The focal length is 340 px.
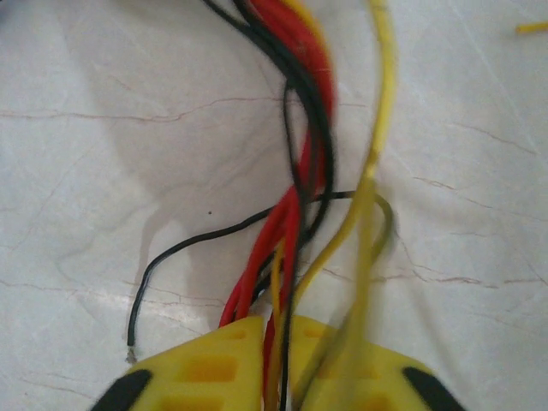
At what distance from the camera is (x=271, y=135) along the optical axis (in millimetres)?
92

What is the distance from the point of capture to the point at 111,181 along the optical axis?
96mm

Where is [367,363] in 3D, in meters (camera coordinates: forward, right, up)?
(0.066, 0.019, -0.031)

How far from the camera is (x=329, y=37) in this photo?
0.087 metres

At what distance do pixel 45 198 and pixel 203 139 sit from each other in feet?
0.163

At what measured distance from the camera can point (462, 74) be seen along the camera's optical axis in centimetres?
8.8

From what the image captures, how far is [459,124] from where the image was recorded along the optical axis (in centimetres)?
9.0

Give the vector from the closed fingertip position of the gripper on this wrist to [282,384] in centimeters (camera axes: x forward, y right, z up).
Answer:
(-0.6, 0.2, -1.1)

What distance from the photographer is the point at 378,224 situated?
9.5cm

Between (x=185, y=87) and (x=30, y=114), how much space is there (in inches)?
1.76

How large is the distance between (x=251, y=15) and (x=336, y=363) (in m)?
0.086

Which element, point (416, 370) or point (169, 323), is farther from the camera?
point (169, 323)

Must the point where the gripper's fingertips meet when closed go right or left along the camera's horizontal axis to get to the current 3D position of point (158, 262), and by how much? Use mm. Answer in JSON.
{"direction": "left", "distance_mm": 34}

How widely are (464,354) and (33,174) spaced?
138mm

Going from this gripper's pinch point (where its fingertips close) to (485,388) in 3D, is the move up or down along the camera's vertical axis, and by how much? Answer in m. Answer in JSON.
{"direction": "down", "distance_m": 0.020}

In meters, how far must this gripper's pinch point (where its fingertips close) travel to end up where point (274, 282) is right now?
0.014

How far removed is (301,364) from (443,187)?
0.062 meters

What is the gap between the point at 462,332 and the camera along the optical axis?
0.099 metres

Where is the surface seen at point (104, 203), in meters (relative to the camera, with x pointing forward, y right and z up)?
(0.097, -0.048, 0.001)

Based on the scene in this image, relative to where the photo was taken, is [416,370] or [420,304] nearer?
[416,370]

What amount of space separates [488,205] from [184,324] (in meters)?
0.094

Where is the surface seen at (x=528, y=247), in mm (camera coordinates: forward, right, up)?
(94, 73, -12)

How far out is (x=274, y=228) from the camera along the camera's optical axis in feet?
0.300

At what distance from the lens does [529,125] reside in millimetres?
89
